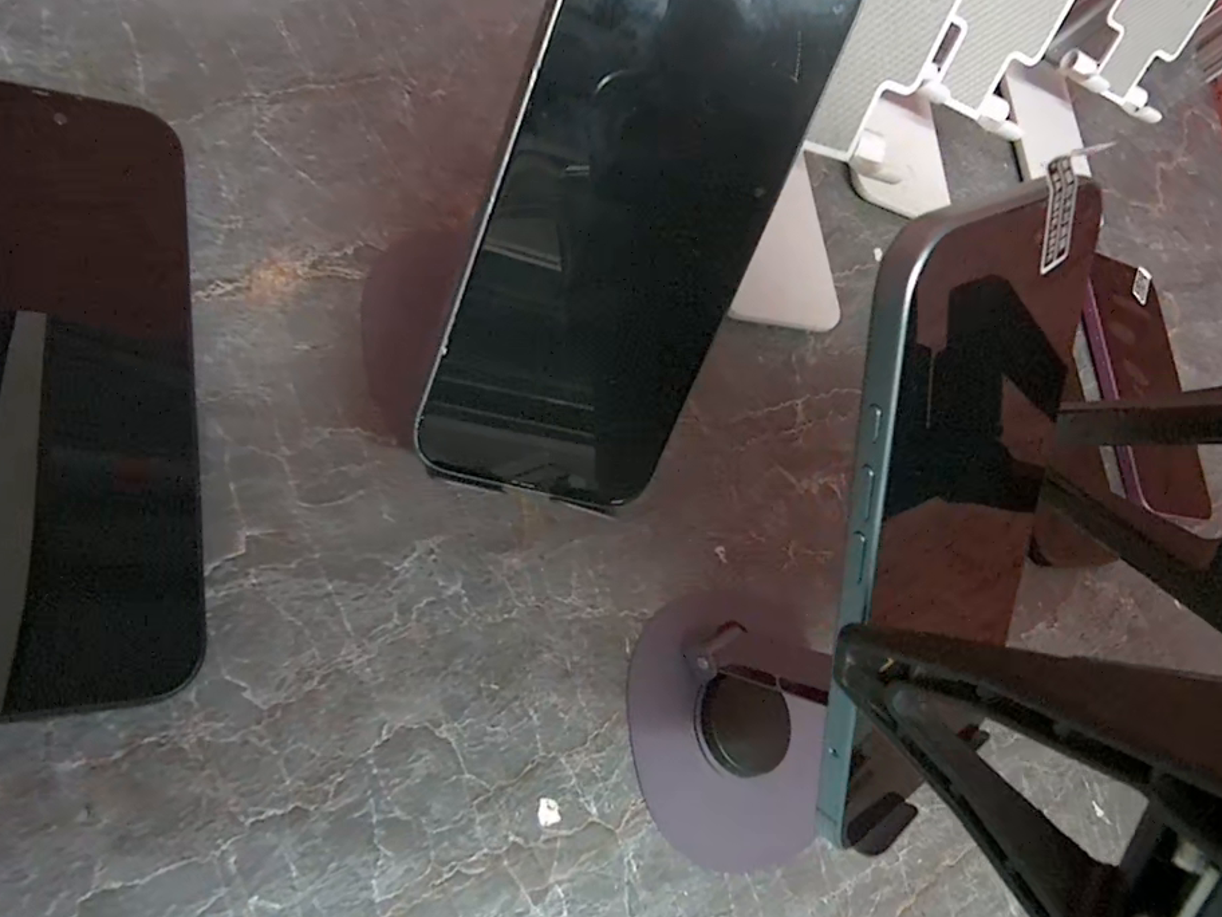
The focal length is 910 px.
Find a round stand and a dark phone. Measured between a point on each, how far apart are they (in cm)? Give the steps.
Round stand: pixel (706, 729), depth ≈ 28.7 cm
Dark phone: pixel (10, 467), depth ≈ 20.5 cm
Offset across the image ≈ 18.0 cm
Depth offset = 28.7 - 20.5 = 8.2 cm
Total distance = √(offset across the image² + depth offset²) = √(18.0² + 8.2²) = 19.8 cm
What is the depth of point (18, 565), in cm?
20.0
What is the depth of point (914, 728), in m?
0.179
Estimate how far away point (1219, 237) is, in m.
0.655
